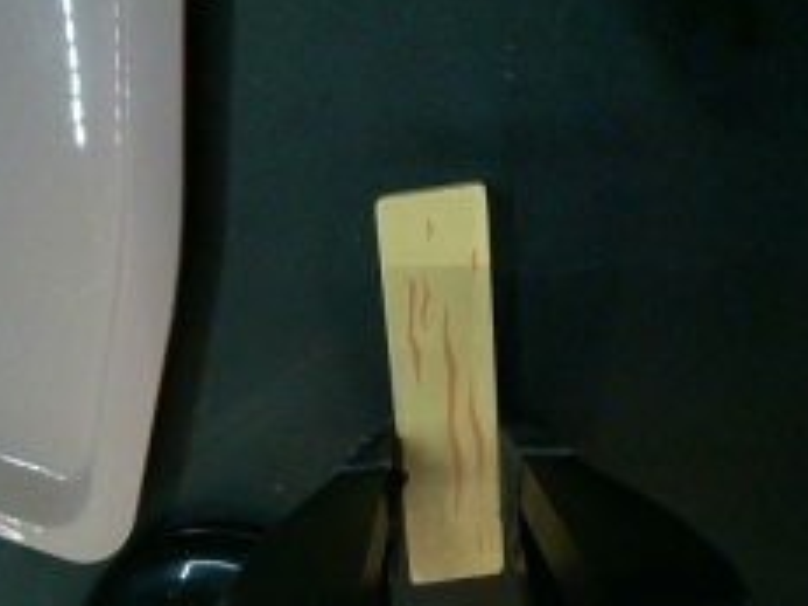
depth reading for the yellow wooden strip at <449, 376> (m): 0.124
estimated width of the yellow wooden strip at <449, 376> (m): 0.023
